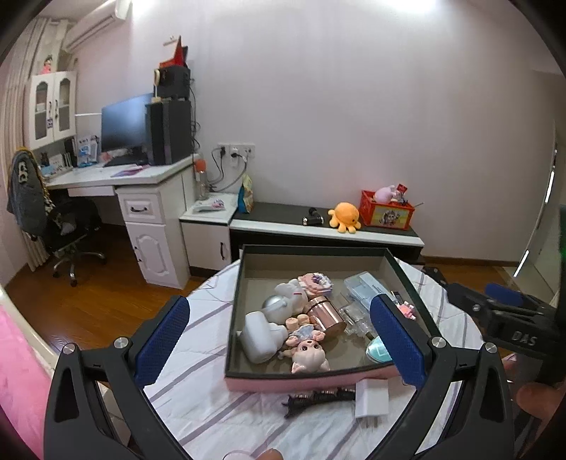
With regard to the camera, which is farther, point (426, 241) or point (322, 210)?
point (426, 241)

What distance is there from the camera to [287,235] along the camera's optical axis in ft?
3.830

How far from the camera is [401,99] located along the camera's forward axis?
1.058m

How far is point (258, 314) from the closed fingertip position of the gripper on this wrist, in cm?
13.8

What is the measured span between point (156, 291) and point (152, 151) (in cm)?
85.3

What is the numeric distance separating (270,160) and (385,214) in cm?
80.6

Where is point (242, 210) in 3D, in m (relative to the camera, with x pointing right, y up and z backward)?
(-0.213, 0.136, -1.312)

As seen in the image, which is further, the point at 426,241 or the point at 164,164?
the point at 426,241

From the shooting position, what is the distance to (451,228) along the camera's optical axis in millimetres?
1459

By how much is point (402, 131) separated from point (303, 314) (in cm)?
142.1

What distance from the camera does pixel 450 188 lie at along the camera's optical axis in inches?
51.23

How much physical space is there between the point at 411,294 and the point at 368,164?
47.80 inches

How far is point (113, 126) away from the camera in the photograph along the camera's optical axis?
3.585 ft

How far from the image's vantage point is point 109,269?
129.7 centimetres

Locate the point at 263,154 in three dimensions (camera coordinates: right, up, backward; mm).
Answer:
(-95, 500, -1332)

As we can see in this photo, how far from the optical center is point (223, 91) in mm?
1133

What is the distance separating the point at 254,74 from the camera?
107.2 cm

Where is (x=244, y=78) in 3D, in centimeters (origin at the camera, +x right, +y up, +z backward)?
(-20.5, 95.5, -108.6)

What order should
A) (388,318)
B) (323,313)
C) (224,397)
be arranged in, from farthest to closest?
(323,313)
(224,397)
(388,318)

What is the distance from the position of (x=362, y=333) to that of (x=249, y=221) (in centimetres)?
102.3

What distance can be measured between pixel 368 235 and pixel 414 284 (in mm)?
836

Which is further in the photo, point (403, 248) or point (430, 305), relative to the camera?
point (403, 248)

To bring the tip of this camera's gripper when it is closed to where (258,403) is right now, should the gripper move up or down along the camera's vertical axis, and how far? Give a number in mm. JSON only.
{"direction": "down", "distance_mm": 161}

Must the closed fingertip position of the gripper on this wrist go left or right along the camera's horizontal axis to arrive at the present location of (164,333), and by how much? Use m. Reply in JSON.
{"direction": "left", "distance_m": 0.049}

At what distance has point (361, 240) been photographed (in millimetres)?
1140

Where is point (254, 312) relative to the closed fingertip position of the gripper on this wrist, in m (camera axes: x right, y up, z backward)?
(-0.028, -0.062, -0.120)

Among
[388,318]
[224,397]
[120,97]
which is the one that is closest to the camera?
[388,318]
